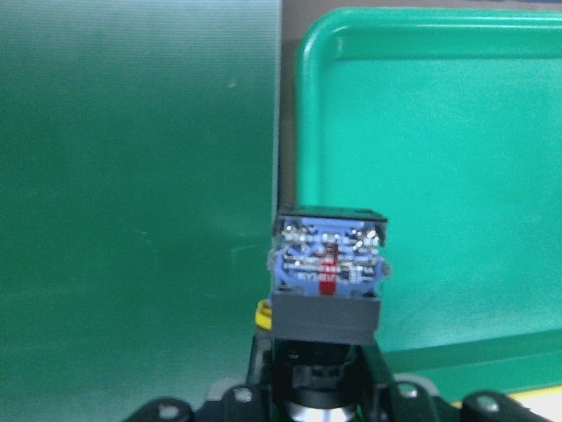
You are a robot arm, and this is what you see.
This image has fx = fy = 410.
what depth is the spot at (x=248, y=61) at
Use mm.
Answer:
Close to 222 mm.
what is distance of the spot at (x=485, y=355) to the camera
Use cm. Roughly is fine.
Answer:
Around 29 cm.
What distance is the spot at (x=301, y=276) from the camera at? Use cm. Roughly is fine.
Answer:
12 cm, roughly.
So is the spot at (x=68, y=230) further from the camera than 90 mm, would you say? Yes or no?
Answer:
yes
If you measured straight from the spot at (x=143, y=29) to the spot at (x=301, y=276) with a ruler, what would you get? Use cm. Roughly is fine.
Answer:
I get 16 cm.
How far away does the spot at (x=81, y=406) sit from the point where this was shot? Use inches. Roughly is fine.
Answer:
It's roughly 10 in from the lens.
